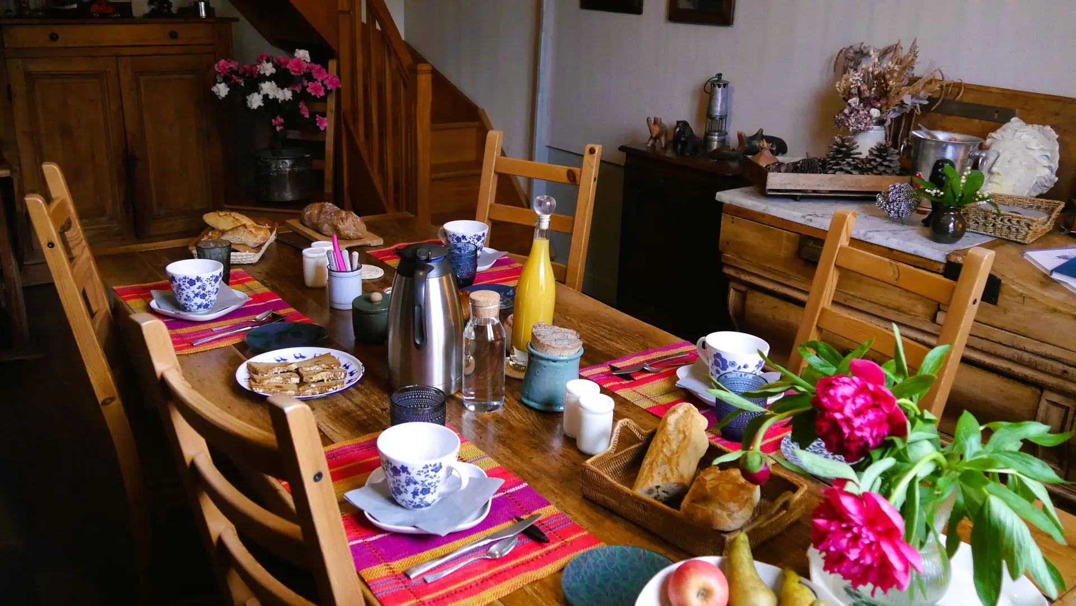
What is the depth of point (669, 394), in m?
1.521
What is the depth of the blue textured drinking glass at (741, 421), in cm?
141.6
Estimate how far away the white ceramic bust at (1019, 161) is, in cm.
235.9
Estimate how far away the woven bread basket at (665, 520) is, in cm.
112.5
